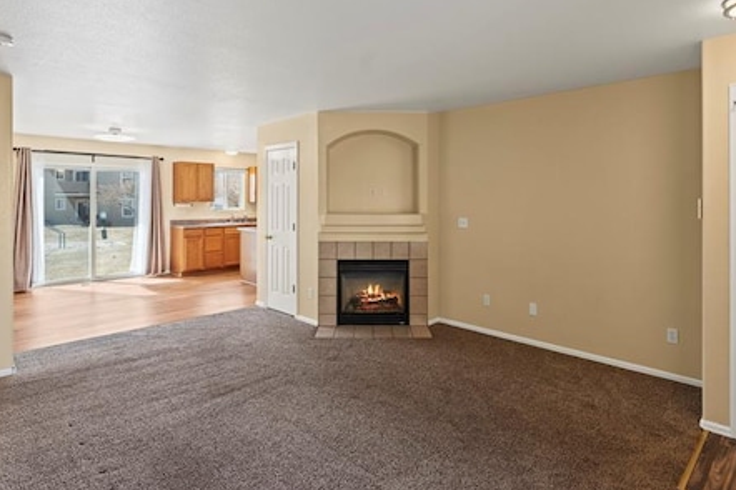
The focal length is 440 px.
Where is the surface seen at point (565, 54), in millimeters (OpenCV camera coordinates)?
(1397, -1359, 2980)

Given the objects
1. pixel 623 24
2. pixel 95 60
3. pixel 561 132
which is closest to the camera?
pixel 623 24

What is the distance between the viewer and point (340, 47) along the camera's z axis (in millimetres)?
2857

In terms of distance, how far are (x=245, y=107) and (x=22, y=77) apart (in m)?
1.94

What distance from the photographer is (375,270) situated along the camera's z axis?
5275 millimetres

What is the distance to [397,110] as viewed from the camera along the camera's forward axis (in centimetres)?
493

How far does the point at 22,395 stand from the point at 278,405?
193 cm

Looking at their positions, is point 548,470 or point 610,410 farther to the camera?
point 610,410

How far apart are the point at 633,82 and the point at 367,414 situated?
347 cm

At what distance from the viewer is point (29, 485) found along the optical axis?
2380 mm

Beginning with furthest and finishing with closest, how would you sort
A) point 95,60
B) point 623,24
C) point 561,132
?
point 561,132
point 95,60
point 623,24

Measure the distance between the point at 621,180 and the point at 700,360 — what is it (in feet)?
5.09

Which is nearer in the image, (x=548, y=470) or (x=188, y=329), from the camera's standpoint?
(x=548, y=470)

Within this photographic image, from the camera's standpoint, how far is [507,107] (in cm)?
452

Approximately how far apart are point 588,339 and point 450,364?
134cm

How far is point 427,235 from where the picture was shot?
5125 millimetres

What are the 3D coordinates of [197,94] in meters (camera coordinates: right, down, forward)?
(-1.67, -1.49, 4.17)

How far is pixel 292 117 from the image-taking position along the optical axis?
5286 millimetres

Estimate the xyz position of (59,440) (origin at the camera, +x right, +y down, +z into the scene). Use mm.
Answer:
(-1868, 1163, 2796)

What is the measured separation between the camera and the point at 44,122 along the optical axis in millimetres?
5689

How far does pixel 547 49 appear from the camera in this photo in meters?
2.88

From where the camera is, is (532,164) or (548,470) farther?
(532,164)

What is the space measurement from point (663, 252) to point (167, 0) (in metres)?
4.04
